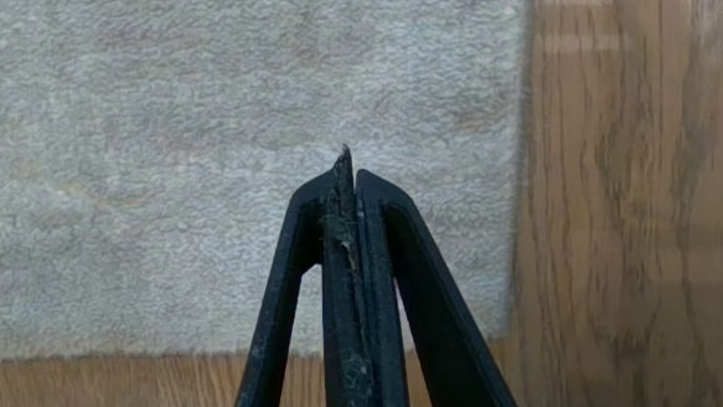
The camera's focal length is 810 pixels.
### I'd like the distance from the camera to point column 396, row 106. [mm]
Close to 480 mm.

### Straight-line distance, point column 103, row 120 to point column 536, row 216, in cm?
My estimate is 27.3 cm.

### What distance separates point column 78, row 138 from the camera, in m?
0.473 m from the camera.

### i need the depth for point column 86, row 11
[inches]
I'd estimate 17.9 in.

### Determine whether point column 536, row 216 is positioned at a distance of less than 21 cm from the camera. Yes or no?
no

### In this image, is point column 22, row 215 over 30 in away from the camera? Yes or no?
no

